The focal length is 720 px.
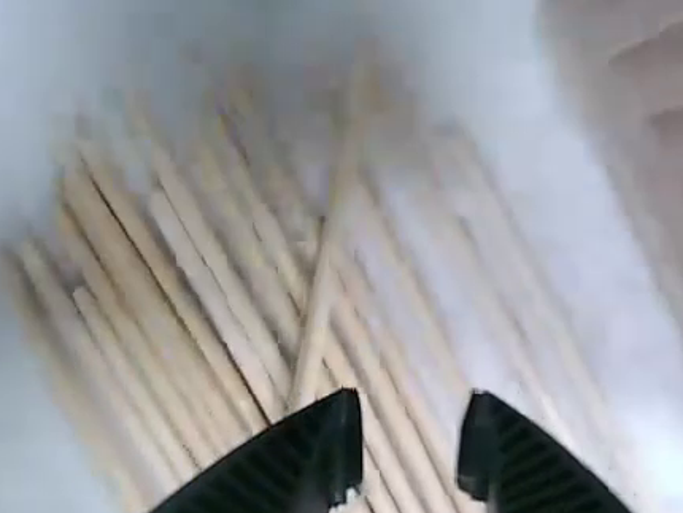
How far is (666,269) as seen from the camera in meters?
0.208

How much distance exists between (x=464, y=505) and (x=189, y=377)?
0.090 meters

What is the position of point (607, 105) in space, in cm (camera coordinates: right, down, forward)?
(7.4, -4.2, 20.1)

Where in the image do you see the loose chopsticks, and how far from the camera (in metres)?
[191, 277], 0.197 metres

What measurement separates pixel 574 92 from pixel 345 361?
3.95 inches

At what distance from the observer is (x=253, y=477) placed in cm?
10.5

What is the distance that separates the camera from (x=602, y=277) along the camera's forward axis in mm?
211

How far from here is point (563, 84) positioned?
204 millimetres

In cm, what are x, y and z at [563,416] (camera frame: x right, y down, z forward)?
(6.7, 4.8, 21.4)

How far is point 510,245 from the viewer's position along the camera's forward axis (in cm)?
20.8

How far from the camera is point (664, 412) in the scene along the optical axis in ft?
0.712

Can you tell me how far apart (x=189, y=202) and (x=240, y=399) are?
57 millimetres

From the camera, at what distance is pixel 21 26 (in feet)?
0.624

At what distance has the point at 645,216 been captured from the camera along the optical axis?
8.10 inches
